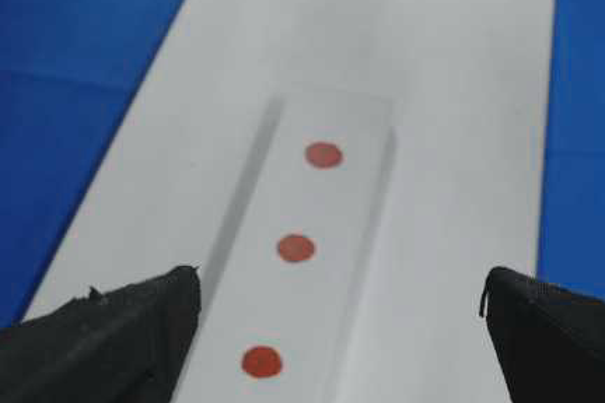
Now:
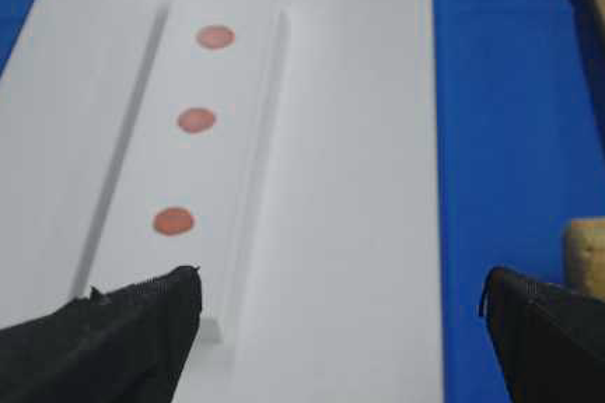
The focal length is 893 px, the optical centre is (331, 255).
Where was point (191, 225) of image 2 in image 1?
[279, 370]
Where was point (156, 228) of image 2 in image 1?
[243, 368]
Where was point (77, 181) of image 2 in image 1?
hidden
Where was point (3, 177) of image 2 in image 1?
[96, 272]
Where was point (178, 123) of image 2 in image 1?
[278, 250]
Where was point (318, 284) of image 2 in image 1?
out of view
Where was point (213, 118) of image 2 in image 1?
[312, 248]
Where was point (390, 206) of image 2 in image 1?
[478, 368]
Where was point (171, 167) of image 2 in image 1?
[265, 297]
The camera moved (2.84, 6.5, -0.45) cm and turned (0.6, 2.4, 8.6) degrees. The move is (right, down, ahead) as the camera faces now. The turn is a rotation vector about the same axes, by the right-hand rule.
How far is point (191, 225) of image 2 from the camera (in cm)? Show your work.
Same point in image 1: (279, 370)
Lens distortion: small
Without the rotation = (279, 370) rotated by (-0.6, -2.4, -8.6) degrees = (260, 389)
Disparity in y = 389 - 225 = 164 px
Pixels from centre = 389 - 255 = 134 px
Depth = (focal length * move down - pixels from centre * move ahead) / disparity = (893 * 6.5 - 134 * (-0.45)) / 164 = (5804.5 - (-60.3)) / 164 = 5864.8 / 164 = 35.8 cm
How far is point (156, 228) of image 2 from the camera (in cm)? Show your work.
Same point in image 1: (243, 368)
Lens distortion: small
Without the rotation = (243, 368) rotated by (-0.6, -2.4, -8.6) degrees = (224, 393)
Disparity in y = 393 - 228 = 165 px
Pixels from centre = 393 - 255 = 138 px
Depth = (focal length * move down - pixels from centre * move ahead) / disparity = (893 * 6.5 - 138 * (-0.45)) / 165 = (5804.5 - (-62.1)) / 165 = 5866.6 / 165 = 35.6 cm
